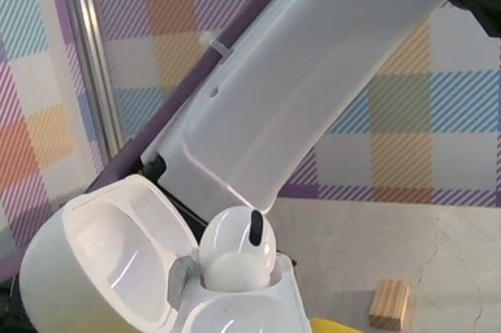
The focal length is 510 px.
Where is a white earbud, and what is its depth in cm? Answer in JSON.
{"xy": [237, 250], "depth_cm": 8.6}
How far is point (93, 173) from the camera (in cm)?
93.5
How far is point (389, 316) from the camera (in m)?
0.466
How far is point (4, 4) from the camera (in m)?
0.747
